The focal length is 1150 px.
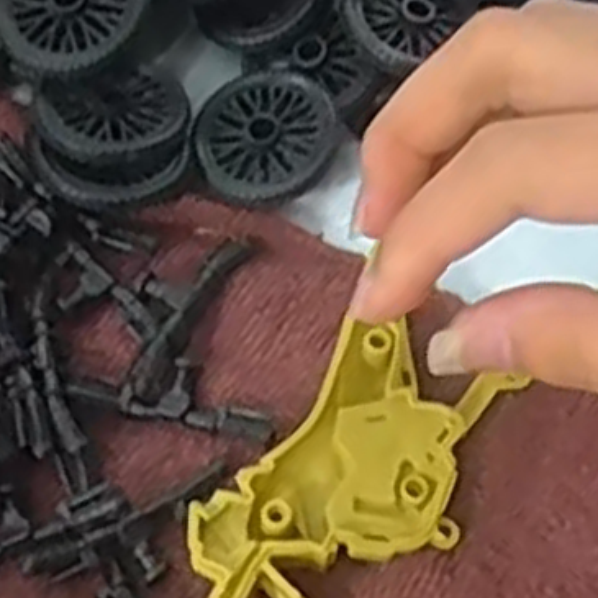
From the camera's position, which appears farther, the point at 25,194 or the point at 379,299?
the point at 25,194

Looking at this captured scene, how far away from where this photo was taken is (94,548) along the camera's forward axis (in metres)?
0.24

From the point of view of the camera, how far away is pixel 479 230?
0.675ft

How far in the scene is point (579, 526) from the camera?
25.2cm

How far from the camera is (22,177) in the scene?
287 millimetres

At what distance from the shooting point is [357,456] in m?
0.25

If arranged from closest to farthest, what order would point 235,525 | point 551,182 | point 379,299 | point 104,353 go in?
point 551,182 → point 379,299 → point 235,525 → point 104,353

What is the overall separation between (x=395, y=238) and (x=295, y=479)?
0.219ft

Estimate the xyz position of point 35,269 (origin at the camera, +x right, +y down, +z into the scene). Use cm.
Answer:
(-6.4, -0.7, 28.1)

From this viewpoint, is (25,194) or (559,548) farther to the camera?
(25,194)

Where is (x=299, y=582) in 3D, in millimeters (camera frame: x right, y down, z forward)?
(0, 62, 247)

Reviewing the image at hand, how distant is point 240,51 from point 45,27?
0.169ft

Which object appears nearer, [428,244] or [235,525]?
[428,244]

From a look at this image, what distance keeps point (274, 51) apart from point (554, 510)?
14.1cm

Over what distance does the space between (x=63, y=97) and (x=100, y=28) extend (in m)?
0.02

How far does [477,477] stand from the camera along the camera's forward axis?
0.25m

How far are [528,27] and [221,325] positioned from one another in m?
0.10

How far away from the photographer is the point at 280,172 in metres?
0.29

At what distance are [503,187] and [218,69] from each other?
0.14 m

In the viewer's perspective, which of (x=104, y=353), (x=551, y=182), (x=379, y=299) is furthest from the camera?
(x=104, y=353)

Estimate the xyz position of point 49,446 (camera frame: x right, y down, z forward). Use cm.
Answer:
(-5.5, 3.2, 25.2)

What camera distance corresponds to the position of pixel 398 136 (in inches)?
8.86

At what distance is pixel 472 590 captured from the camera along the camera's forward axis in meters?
0.24
